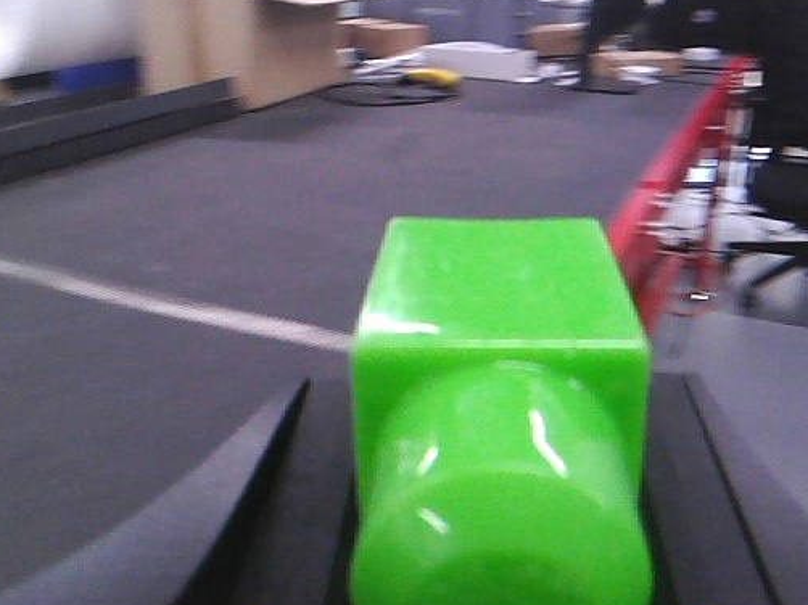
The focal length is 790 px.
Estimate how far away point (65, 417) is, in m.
0.619
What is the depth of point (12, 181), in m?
1.117
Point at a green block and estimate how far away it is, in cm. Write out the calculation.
Location: (501, 316)
Edge pixels: (353, 419), (646, 419)
Apparent size = 646 − 353 = 293 px
Real size ≈ 3.3 cm
Depth = focal length × real size ÷ apparent size = 790 × 3.3 ÷ 293 = 8.9 cm
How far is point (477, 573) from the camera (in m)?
0.079
